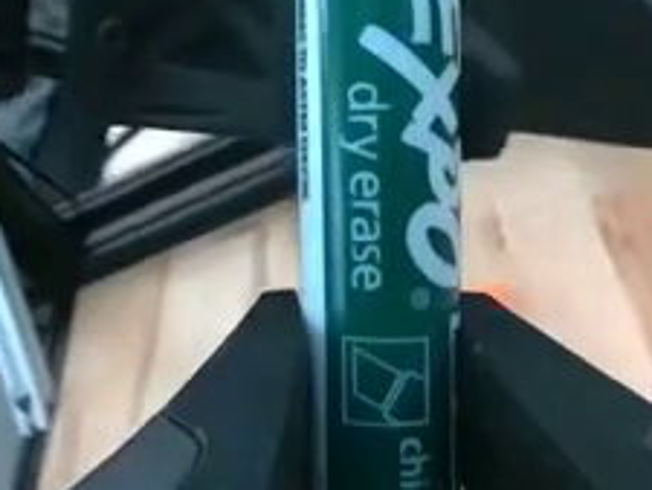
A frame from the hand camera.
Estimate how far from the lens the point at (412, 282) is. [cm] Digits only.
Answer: 9.2
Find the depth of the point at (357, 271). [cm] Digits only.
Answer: 9.2
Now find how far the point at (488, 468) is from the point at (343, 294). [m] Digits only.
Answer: 0.021
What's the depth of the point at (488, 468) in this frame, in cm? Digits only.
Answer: 9.0
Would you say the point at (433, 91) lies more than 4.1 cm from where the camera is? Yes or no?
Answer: yes
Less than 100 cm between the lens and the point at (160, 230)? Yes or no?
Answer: yes
